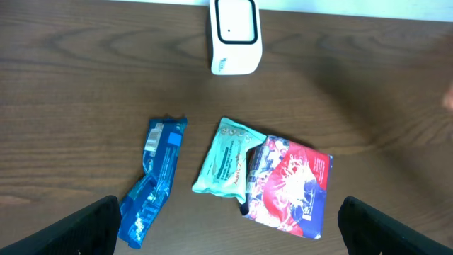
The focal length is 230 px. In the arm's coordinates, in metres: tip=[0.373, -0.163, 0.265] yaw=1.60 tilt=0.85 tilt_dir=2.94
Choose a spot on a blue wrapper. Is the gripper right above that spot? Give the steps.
Blue wrapper: at (145, 199)
Where the gripper would land: (180, 213)
Error right in the picture ≈ -0.049 m
Error up in the picture ≈ 0.017 m
Picture right, in the arm's axes = (cos(yaw), sin(yaw)) = (cos(1.60), sin(1.60)) = (-0.029, 1.000)
Picture up, in the arm's axes = (-sin(yaw), cos(yaw)) = (-1.000, -0.029)
Move = error right × picture right + error up × picture up = -0.049 × (-0.029, 1.000) + 0.017 × (-1.000, -0.029) = (-0.016, -0.049) m
Goal = tip + move = (0.373, -0.163) + (-0.016, -0.049) = (0.357, -0.212) m
Distance to move = √((-0.016)² + (-0.049)²) = 0.052 m
Lined up (within 0.02 m)? 0.052 ≥ 0.02, so no
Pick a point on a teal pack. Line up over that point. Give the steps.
Teal pack: at (221, 181)
Where the gripper would land: (180, 213)
Error right in the picture ≈ 0.052 m
Error up in the picture ≈ 0.044 m
Picture right, in the arm's axes = (cos(yaw), sin(yaw)) = (cos(1.60), sin(1.60)) = (-0.029, 1.000)
Picture up, in the arm's axes = (-sin(yaw), cos(yaw)) = (-1.000, -0.029)
Move = error right × picture right + error up × picture up = 0.052 × (-0.029, 1.000) + 0.044 × (-1.000, -0.029) = (-0.046, 0.051) m
Goal = tip + move = (0.373, -0.163) + (-0.046, 0.051) = (0.327, -0.112) m
Distance to move = √((-0.046)² + 0.051²) = 0.069 m
Lined up already (within 0.02 m)? 0.069 ≥ 0.02, so no
